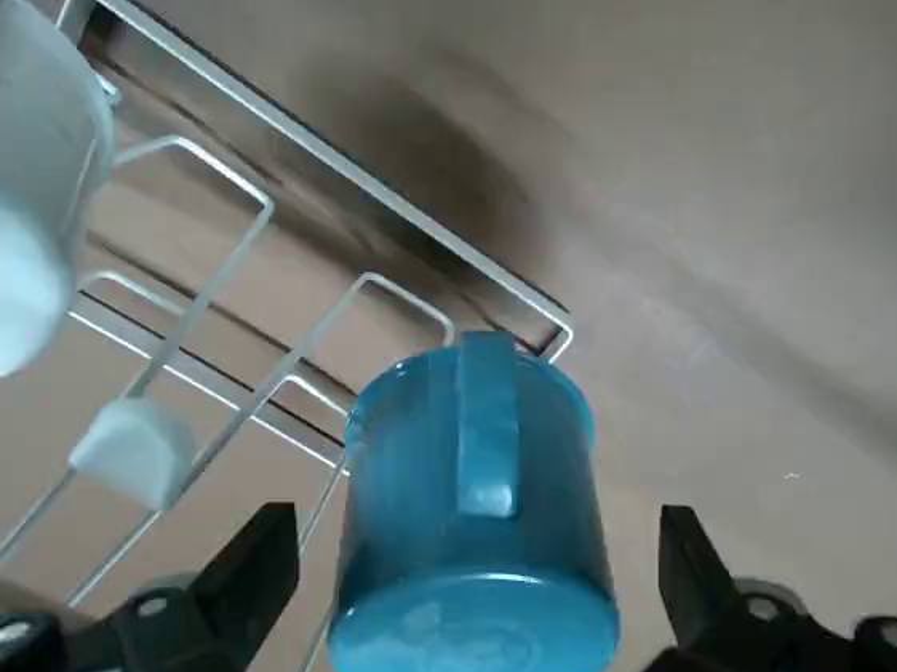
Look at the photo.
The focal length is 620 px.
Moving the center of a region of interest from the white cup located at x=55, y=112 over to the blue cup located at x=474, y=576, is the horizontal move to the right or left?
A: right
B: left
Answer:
A
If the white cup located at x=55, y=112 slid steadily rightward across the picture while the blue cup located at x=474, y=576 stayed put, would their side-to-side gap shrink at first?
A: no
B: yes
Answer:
B
